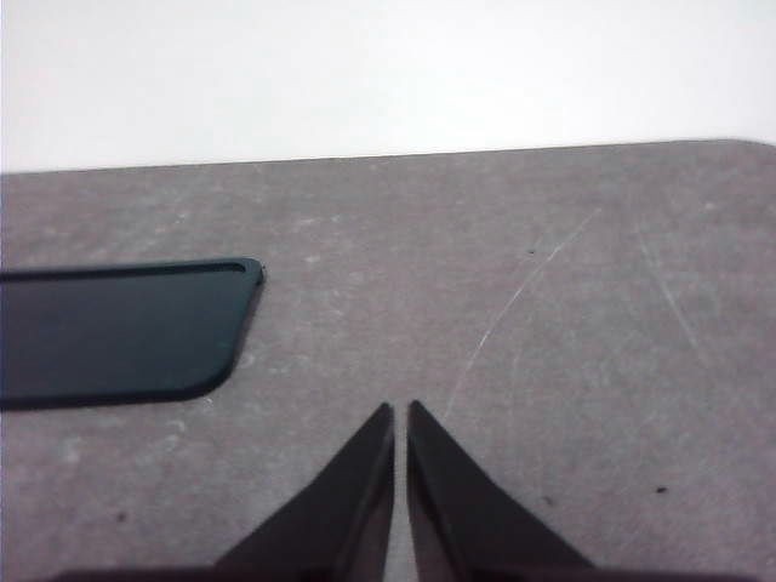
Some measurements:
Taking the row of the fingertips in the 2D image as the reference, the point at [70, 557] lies below it.
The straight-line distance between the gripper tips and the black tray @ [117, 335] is 31 cm.
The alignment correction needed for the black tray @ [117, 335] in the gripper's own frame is 19 cm to the left and 9 cm down.
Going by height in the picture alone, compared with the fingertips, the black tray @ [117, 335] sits higher.
